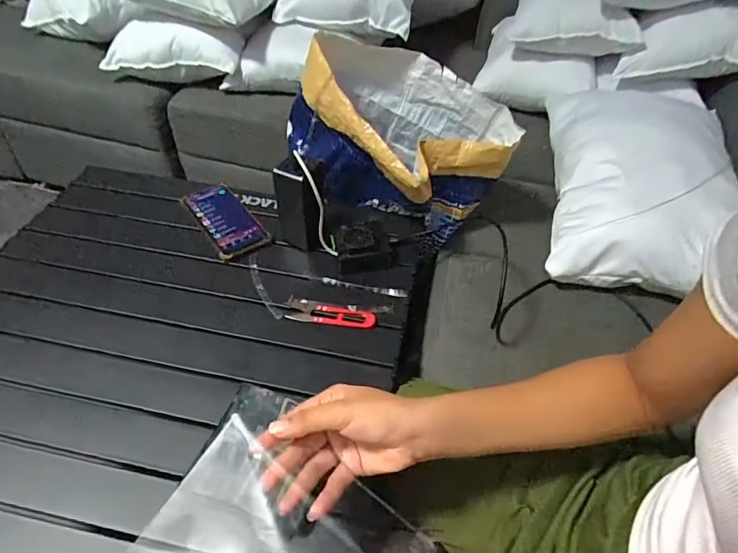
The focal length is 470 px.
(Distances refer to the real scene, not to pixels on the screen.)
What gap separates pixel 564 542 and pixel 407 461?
0.175 metres

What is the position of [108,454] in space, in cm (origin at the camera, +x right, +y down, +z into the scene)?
(-27.0, 18.5, 48.9)

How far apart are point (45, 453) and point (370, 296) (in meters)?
0.407

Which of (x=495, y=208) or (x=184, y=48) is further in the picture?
(x=184, y=48)

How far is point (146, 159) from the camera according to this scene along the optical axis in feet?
4.075

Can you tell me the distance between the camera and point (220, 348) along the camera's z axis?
1.911 feet

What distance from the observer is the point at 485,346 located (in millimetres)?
636

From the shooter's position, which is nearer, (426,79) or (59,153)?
(426,79)

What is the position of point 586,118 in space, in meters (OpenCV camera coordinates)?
(0.382, -0.278, 0.827)

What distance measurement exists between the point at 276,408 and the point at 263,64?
0.841m

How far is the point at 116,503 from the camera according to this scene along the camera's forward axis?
0.459 meters

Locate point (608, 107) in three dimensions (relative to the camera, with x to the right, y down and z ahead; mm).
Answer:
(441, -311, 867)

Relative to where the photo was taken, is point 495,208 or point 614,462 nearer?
point 614,462

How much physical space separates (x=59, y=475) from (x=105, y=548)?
3.91 inches

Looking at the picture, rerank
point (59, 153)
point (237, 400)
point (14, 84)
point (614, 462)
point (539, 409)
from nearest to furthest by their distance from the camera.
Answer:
1. point (539, 409)
2. point (614, 462)
3. point (237, 400)
4. point (14, 84)
5. point (59, 153)

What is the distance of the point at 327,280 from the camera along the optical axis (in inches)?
26.21

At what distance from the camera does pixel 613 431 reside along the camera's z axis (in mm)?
388

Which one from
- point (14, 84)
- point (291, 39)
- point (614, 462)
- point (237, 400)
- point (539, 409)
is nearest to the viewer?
point (539, 409)

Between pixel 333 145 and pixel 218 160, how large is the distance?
1.886 ft

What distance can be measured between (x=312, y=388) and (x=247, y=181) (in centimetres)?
79.6

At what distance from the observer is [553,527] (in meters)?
0.426

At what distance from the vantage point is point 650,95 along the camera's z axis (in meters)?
0.964

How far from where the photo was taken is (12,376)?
541 mm
